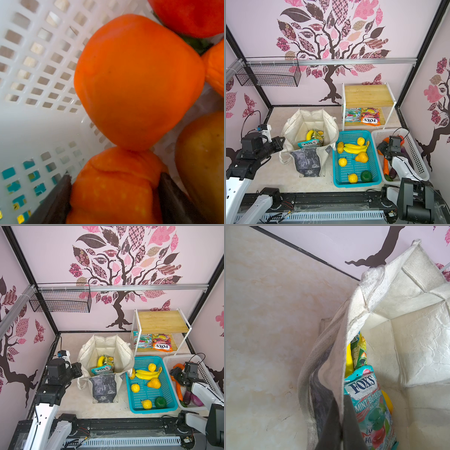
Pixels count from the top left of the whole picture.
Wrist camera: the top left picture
Using depth, how far is the spot at (82, 78) from the ridged orange vegetable at (110, 199)?
A) 3.6 in B) 5.8 in C) 2.2 in
C
Compute the depth of the spot at (50, 32) in camera coordinates.
A) 1.7 in B) 3.6 in
B
Could you check if the ridged orange vegetable at (110, 199) is closer to the camera than 1 in?
A) Yes B) No
B
I want to know how far the spot at (59, 46) is from the camera.
A) 2.1 in B) 1.1 in C) 3.9 in D) 7.5 in
C
